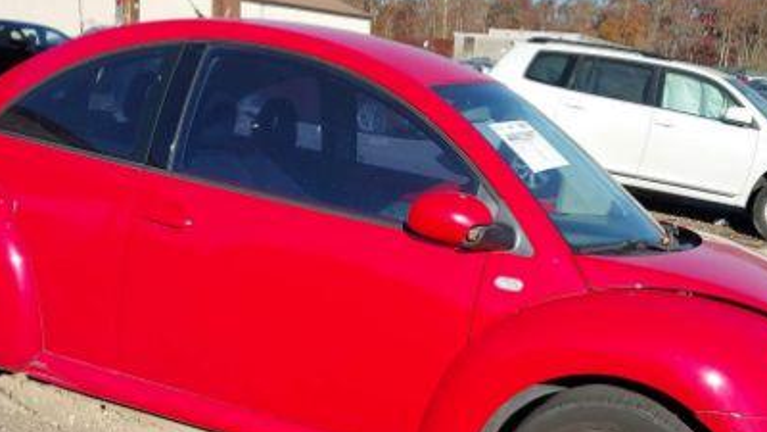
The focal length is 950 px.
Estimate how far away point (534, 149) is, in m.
3.498
